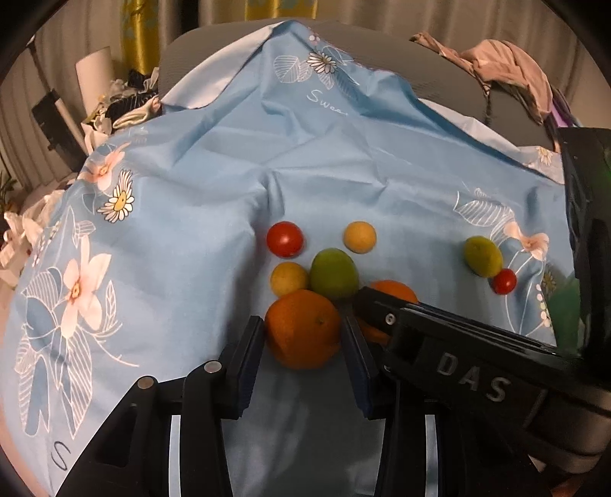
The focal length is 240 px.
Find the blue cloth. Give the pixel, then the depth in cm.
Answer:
(199,237), 16.0 cm

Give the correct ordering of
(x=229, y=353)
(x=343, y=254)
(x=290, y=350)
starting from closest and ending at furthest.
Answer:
(x=229, y=353) → (x=290, y=350) → (x=343, y=254)

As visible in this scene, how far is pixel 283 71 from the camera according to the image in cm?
31.7

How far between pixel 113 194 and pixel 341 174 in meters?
0.256

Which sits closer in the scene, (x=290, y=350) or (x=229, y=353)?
(x=229, y=353)

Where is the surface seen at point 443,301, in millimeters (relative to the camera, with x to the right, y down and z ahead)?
(115, 32, 169)

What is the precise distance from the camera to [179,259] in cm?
16.3

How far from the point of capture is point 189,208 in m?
0.164

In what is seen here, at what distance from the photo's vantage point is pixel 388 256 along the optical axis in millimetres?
188

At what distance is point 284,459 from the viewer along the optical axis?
100mm

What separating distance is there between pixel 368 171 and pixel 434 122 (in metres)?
0.329

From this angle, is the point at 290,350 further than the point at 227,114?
No

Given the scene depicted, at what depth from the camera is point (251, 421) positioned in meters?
0.111

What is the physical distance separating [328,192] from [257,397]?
0.171 m

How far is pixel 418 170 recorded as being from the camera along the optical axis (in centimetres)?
26.3

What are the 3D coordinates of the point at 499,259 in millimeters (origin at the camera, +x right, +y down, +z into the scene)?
(182, -3, 164)

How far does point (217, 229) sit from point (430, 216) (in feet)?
0.631

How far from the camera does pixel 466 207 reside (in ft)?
0.655
